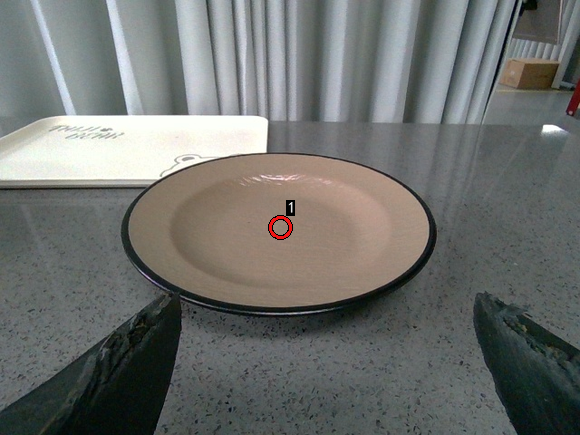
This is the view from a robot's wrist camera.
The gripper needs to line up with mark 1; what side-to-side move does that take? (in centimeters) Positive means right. -1.7
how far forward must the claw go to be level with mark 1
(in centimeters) 19.4
